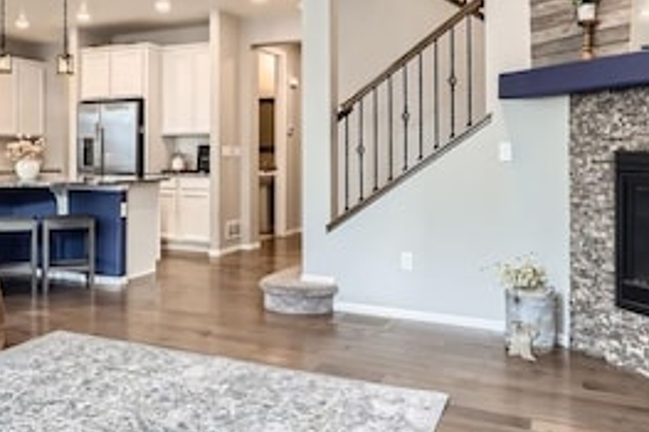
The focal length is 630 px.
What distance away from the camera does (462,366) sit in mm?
3767

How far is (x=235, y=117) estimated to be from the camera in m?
7.64

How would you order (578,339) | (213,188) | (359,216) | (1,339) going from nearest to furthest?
(1,339) → (578,339) → (359,216) → (213,188)

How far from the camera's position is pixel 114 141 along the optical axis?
7652 mm

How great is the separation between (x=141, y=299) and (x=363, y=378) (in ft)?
7.72

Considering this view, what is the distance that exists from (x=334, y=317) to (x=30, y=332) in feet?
6.93

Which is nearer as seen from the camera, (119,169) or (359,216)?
(359,216)

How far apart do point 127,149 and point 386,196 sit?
4131 mm

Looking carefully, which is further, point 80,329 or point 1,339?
point 80,329

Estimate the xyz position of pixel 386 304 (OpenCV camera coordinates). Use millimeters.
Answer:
(411, 622, 4854)

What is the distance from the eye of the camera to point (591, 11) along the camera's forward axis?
146 inches

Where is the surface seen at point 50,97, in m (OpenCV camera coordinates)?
(-3.93, -1.70, 8.43)

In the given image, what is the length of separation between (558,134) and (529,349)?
1.33 meters

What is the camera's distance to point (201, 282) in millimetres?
5863

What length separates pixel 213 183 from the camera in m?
7.35

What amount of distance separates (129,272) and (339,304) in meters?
2.10

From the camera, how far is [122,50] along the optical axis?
7.54 metres

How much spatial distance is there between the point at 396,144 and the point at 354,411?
3.59m

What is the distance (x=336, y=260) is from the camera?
16.3 feet

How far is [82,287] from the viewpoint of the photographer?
5555 millimetres

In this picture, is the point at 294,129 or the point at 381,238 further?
the point at 294,129

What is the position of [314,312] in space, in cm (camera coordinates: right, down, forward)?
(-11, 68, 477)

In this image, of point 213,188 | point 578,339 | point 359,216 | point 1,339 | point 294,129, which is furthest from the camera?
point 294,129
